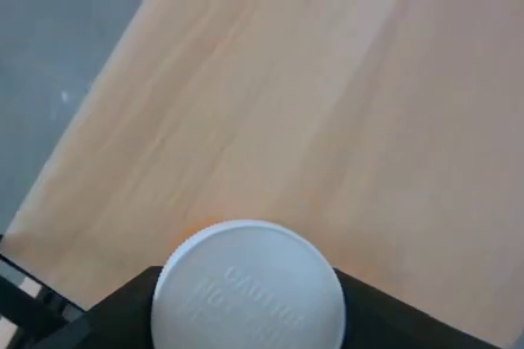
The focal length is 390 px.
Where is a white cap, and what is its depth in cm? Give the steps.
Pixel: (248, 321)
Edges: (152, 318), (343, 318)
Apparent span = 343 - 152 = 191 px
Actual span ≈ 4.4 cm
Depth = focal length · actual span / apparent span = 390 · 4.4 / 191 = 9.0 cm
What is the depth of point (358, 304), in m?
0.083
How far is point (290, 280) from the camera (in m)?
0.088
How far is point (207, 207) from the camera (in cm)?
15.4
